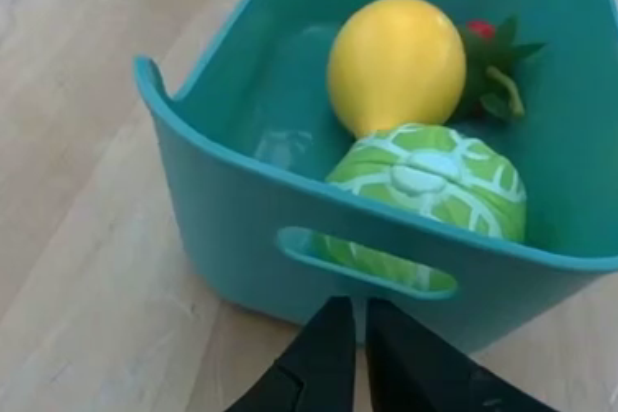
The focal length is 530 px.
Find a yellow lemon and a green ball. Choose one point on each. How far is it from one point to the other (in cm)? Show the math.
Yellow lemon: pixel (397, 53), depth ≈ 15.0 cm
Green ball: pixel (427, 169), depth ≈ 11.7 cm
Difference across the image ≈ 3.7 cm
Depth difference = 15.0 - 11.7 = 3.3 cm
Total distance = √(difference across the image² + depth difference²) = √(3.7² + 3.3²) = 5.0 cm
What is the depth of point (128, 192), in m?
0.150
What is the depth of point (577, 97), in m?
0.145
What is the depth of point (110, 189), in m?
0.150
